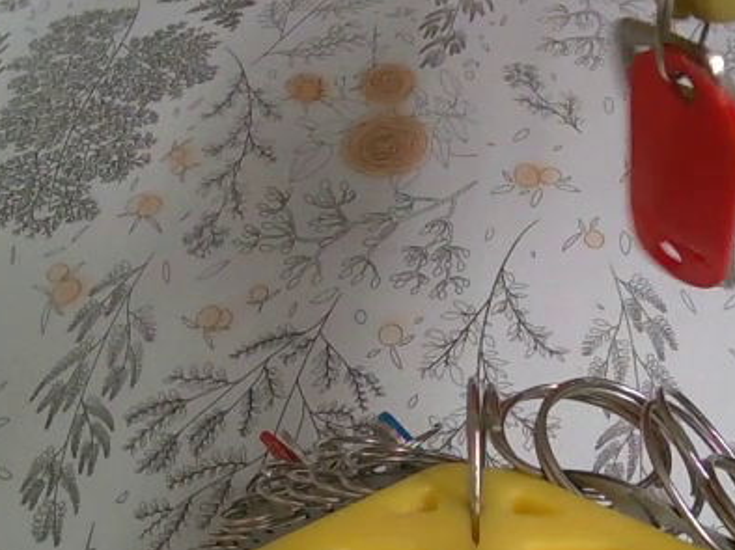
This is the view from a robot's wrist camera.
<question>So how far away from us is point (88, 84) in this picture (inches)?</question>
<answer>14.7 inches</answer>
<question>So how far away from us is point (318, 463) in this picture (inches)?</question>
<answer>9.6 inches</answer>
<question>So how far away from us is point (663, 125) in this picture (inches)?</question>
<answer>3.7 inches</answer>
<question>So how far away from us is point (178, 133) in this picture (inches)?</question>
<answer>13.6 inches</answer>
